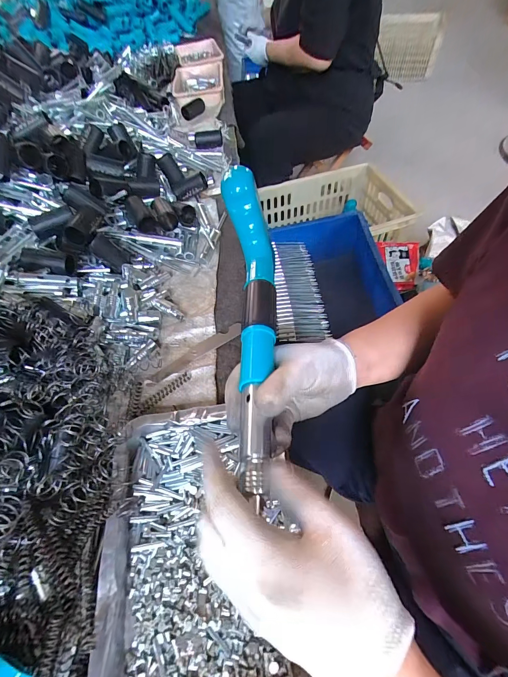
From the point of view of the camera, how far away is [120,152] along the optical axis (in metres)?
0.587

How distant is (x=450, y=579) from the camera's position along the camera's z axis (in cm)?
26.5

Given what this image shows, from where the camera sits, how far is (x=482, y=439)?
23.8 cm

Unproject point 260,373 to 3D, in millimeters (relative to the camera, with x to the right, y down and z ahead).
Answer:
(6, 28, 262)

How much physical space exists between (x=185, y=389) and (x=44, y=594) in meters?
0.230

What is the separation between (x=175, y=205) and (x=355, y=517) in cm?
64.0

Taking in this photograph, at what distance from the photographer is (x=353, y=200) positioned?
1.244 meters

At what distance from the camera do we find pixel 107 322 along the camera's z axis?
0.463 metres

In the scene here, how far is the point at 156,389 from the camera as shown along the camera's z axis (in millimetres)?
424

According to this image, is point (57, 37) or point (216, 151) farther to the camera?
point (57, 37)

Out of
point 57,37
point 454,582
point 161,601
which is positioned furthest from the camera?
point 57,37

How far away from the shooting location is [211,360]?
0.438 metres

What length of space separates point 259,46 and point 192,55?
0.754ft

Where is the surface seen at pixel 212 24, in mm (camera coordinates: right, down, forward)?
(-180, -1373, 1403)

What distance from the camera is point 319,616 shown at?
6.32 inches

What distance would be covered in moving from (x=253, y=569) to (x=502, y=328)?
23.2 cm

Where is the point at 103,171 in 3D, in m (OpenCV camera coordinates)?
(-0.266, -0.294, 0.566)

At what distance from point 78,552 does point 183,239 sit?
45.5 cm

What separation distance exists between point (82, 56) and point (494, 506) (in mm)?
1065

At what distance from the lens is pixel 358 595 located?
0.542 feet

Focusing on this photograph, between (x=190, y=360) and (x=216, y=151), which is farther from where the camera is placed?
(x=216, y=151)

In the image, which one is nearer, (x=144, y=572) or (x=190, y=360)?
(x=144, y=572)

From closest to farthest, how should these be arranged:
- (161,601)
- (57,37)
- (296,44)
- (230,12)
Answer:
(161,601), (296,44), (57,37), (230,12)
